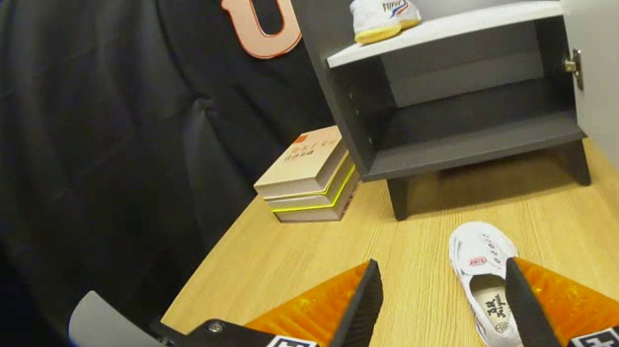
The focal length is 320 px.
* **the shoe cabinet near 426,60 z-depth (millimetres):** 579
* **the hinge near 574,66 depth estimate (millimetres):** 263
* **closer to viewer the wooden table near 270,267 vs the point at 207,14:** wooden table near 270,267
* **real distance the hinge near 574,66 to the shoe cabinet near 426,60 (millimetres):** 345
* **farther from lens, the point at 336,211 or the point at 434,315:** point at 336,211
